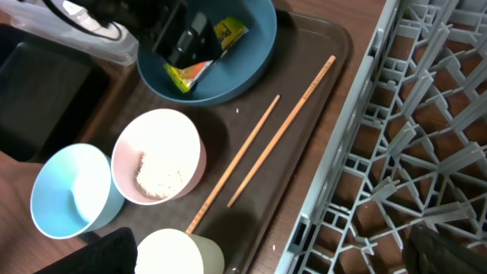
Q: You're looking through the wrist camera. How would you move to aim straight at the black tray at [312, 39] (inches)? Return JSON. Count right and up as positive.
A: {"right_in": 2.5, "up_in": 2.1}
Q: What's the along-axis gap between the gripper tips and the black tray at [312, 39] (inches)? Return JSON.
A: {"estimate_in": 13.5}
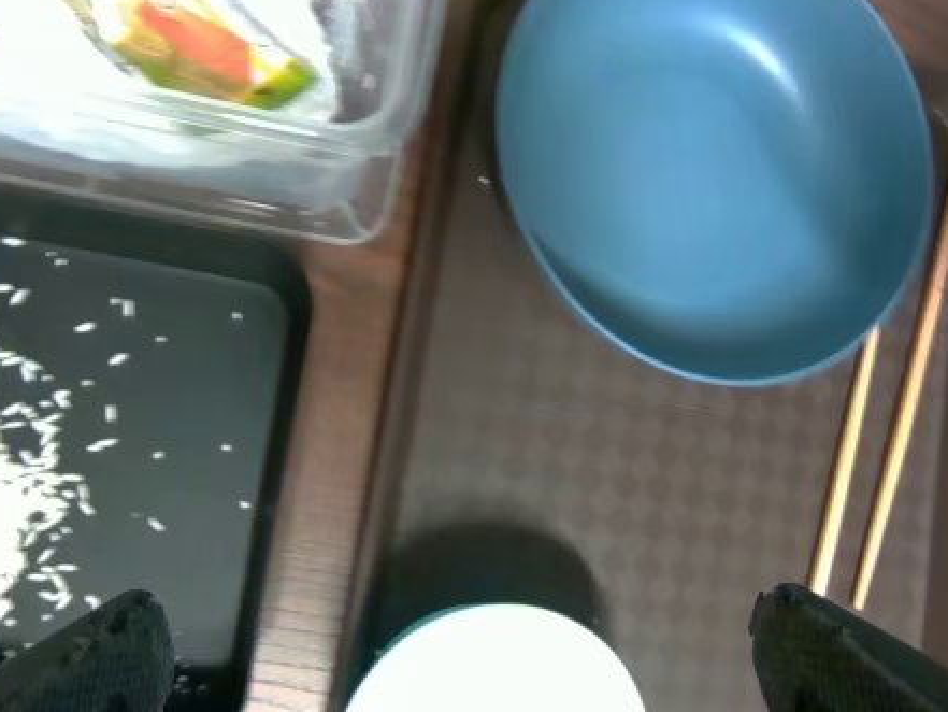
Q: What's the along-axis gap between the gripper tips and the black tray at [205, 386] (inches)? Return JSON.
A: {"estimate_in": 7.2}
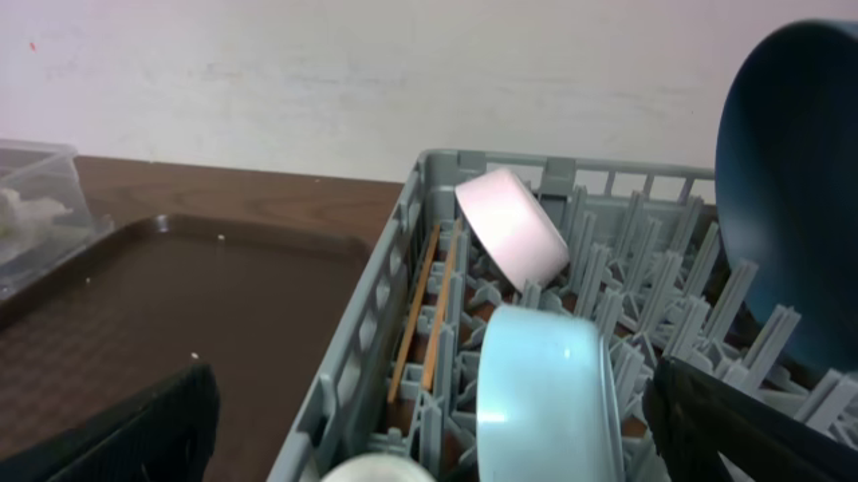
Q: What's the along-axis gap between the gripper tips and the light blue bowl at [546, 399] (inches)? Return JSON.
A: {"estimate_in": 2.4}
